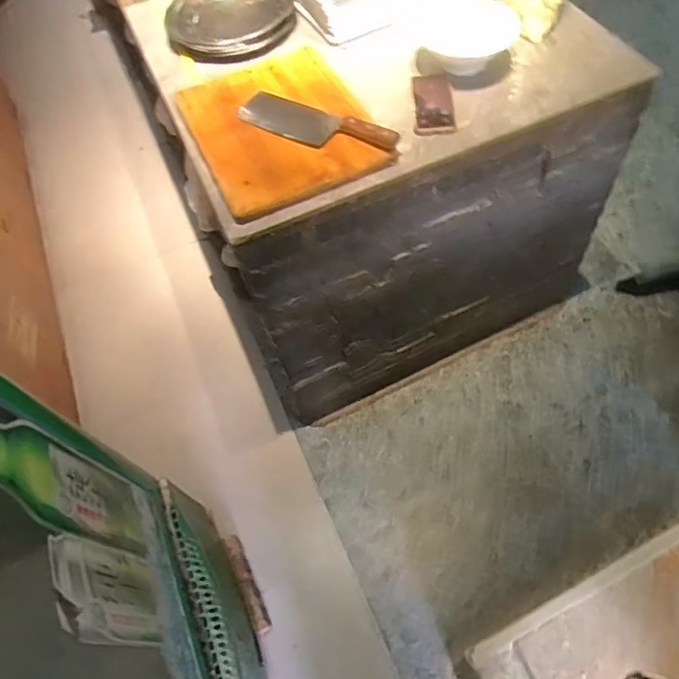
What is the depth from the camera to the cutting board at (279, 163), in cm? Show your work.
Edge pixels: (205, 162), (358, 100)
Real size across the line of sight ≈ 31.4 cm
Apparent size = sqrt((358 - 205)^2 + (162 - 100)^2) = 165 px
Focal length ≈ 540 px
Depth = focal length * real size / apparent size = 540 * 31.4 / 165 = 102.8 cm
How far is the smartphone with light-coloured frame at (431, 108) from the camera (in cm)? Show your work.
Edge pixels: (433, 74), (433, 134)
Real size across the line of sight ≈ 11.7 cm
Apparent size = 134 - 74 = 60 px
Depth = focal length * real size / apparent size = 540 * 11.7 / 60 = 105.3 cm
